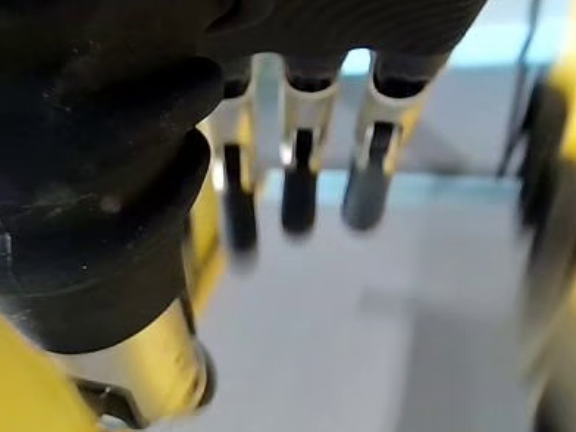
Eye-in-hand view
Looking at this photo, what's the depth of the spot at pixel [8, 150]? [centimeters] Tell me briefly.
Close to 5.1 centimetres.
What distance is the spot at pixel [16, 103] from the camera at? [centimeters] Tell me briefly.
5.0 centimetres from the camera.
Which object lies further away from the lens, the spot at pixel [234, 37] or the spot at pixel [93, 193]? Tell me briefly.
The more distant is the spot at pixel [234, 37].
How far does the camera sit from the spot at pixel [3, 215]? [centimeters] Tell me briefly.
It's 5.8 centimetres away.
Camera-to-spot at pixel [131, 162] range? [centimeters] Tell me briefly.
Looks like 6.2 centimetres.
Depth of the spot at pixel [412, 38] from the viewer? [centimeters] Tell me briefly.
Roughly 8.8 centimetres from the viewpoint.
